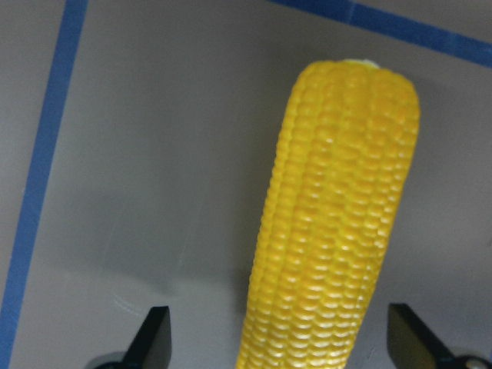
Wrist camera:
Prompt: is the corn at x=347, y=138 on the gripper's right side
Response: Yes.

